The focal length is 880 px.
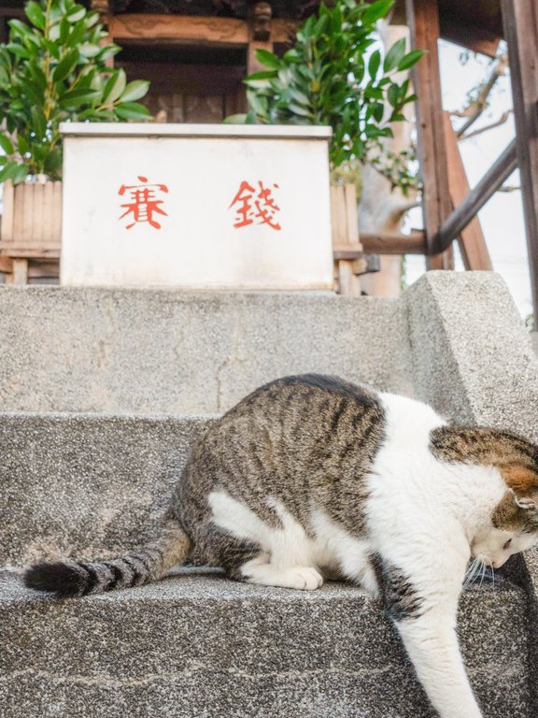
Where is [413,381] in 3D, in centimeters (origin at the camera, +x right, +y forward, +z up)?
(53, 327, -8)

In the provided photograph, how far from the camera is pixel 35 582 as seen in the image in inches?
76.5

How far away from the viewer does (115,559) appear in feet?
7.36

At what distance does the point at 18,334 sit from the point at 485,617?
201 centimetres

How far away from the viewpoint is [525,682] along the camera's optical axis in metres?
2.07

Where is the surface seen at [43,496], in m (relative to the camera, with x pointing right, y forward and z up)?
(-0.65, 2.58, -0.40)

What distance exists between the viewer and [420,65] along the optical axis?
7588 mm

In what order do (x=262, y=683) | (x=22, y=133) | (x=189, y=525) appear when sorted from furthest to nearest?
1. (x=22, y=133)
2. (x=189, y=525)
3. (x=262, y=683)

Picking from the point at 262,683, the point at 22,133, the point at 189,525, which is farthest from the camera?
the point at 22,133

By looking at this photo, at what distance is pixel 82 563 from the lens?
2.10m

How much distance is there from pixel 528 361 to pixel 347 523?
2.84 feet

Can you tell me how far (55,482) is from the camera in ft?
8.53

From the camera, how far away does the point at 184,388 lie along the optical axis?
328 cm

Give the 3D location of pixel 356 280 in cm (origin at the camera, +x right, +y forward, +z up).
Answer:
(51, 518, 46)

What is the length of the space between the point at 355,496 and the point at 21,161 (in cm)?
346

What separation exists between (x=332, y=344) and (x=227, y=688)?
165 cm

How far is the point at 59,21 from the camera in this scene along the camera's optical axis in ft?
16.1

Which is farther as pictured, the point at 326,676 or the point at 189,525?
the point at 189,525

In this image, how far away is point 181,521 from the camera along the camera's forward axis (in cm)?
253

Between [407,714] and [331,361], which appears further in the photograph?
[331,361]

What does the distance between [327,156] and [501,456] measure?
223 centimetres

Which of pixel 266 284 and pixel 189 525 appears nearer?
pixel 189 525

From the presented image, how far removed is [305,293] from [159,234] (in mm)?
684
